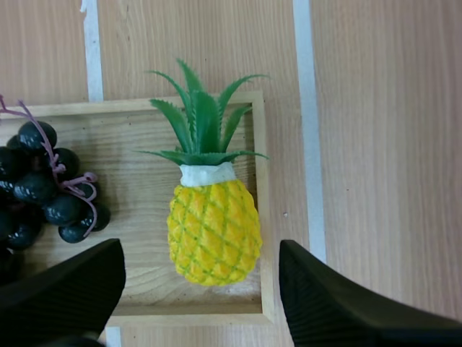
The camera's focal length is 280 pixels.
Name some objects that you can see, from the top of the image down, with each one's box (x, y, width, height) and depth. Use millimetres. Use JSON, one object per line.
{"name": "yellow toy pineapple", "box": [143, 60, 120, 226], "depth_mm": 149}
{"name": "wooden tray", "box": [26, 92, 248, 233], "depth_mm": 209}
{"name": "black grape bunch", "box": [0, 95, 110, 190], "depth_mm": 166}

